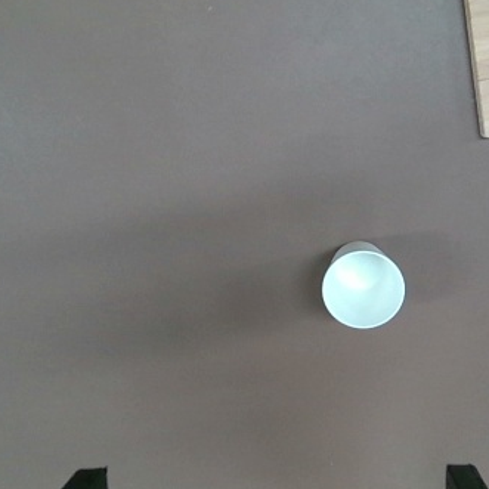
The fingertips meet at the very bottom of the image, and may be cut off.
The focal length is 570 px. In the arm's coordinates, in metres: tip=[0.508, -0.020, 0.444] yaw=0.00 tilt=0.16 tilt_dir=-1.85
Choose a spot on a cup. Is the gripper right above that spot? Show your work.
Cup: at (362, 285)
Where the gripper would land: (318, 209)
Gap right in the image ≈ 0.043 m
Gap up in the image ≈ -0.065 m
Image right, in the arm's axes = (cos(yaw), sin(yaw)) = (cos(0.00), sin(0.00)) = (1.000, 0.000)
Image up, in the arm's axes = (-sin(yaw), cos(yaw)) = (0.000, 1.000)
Move = gap right * image right + gap up * image up = 0.043 * (1.000, 0.000) + (-0.065) * (0.000, 1.000) = (0.043, -0.065) m
New position = tip + move = (0.508, -0.020) + (0.043, -0.065) = (0.551, -0.085) m
Length of the move = sqrt(0.043^2 + (-0.065)^2) = 0.078 m
Lined up (within 0.02 m)? 0.078 >= 0.02, so no
